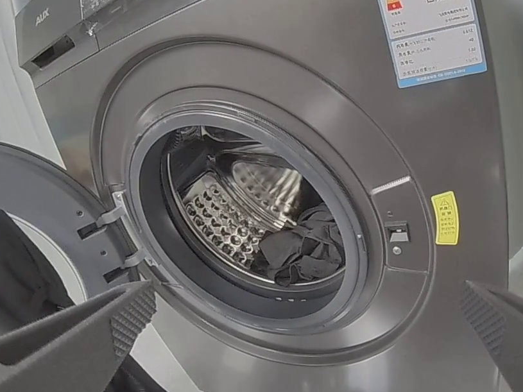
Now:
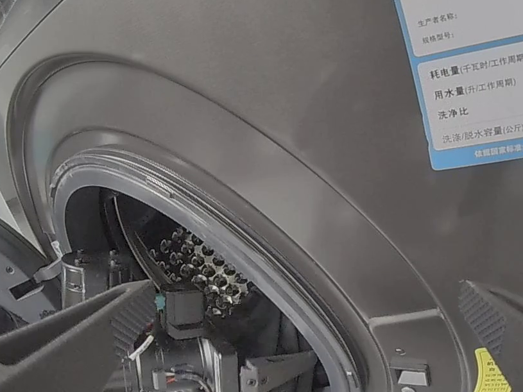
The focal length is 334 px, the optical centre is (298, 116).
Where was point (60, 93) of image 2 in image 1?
[169, 64]
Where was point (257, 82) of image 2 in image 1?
[318, 51]
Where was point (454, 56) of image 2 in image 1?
[405, 39]
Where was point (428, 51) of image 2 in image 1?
[395, 36]
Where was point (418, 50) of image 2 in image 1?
[391, 36]
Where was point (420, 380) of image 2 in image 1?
[403, 237]
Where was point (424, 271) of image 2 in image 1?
[398, 146]
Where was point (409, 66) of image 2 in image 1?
[387, 43]
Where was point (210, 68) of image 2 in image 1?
[294, 45]
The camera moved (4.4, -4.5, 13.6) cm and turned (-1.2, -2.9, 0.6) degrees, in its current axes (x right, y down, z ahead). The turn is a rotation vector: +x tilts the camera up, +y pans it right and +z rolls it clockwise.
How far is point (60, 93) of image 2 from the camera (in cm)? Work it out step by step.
Same point in image 1: (169, 64)
Lens distortion: too large to triangulate
Estimated depth ≈ 19.4 cm
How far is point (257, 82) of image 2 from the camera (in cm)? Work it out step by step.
Same point in image 1: (318, 51)
Lens distortion: small
With the camera's turn undone = (318, 51) rotated by (1.2, 2.9, -0.6) degrees = (334, 43)
Shift in x = 334 - 257 = 77 px
Pixels from centre = 334 - 298 = 36 px
Depth = (focal length × move right - pixels from centre × move ahead) / shift = (334 × 4.4 - 36 × 13.6) / 77 = (1469.6 - 489.6) / 77 = 980 / 77 = 12.7 cm
